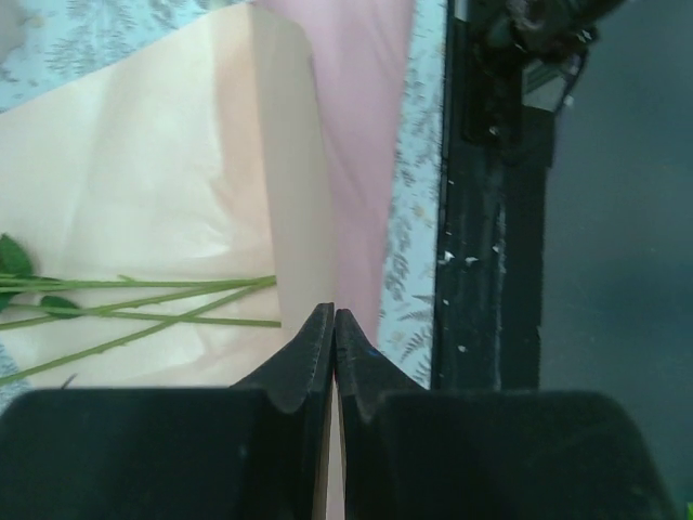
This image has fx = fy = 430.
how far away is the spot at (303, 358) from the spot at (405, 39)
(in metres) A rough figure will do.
0.43 metres
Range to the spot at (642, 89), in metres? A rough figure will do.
0.51 metres
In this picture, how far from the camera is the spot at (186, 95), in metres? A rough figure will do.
0.38 metres
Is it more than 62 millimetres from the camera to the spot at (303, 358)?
Yep
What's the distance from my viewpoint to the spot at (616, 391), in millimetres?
496 millimetres
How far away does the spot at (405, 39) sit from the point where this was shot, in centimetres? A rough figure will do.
43 centimetres
